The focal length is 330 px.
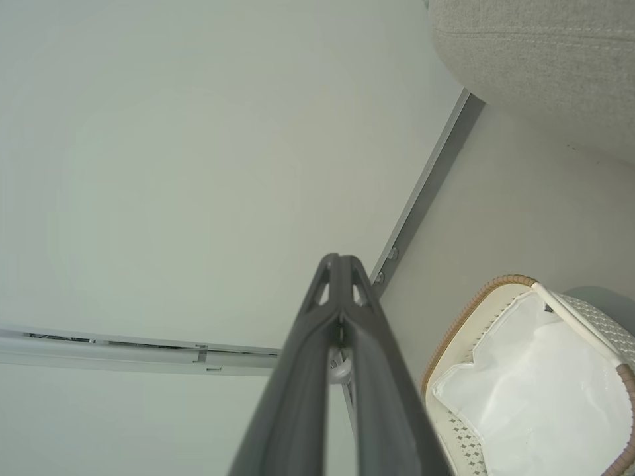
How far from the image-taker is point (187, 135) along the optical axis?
673 millimetres

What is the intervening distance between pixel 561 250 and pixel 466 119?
36.3 centimetres

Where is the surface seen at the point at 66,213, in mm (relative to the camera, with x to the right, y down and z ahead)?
(-534, -53, 704)

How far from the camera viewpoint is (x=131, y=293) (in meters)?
0.843

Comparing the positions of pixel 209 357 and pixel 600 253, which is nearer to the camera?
pixel 600 253

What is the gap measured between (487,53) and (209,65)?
0.504 meters

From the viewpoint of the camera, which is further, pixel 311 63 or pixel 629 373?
pixel 311 63

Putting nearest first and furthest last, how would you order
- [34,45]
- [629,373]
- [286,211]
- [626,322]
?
1. [629,373]
2. [626,322]
3. [34,45]
4. [286,211]

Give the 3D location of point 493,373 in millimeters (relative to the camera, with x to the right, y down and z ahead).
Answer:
(270, 209, 469)

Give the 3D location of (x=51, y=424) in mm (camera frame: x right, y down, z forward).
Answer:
(-552, 386, 641)

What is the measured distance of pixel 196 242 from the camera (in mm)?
799

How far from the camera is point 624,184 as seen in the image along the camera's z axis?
0.420 m

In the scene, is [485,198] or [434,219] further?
[434,219]

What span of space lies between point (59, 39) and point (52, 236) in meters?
0.399

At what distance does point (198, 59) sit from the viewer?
611mm

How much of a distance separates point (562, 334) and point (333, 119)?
1.803 ft

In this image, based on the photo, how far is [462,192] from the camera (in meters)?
0.750

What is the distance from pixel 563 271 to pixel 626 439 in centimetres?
24.4

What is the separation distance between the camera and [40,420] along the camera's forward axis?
2.100ft

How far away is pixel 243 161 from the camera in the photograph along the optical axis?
0.712 m

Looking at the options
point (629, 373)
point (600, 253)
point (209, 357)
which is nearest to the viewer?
point (629, 373)

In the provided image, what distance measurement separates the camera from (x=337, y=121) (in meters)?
0.688

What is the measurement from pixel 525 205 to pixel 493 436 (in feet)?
1.291
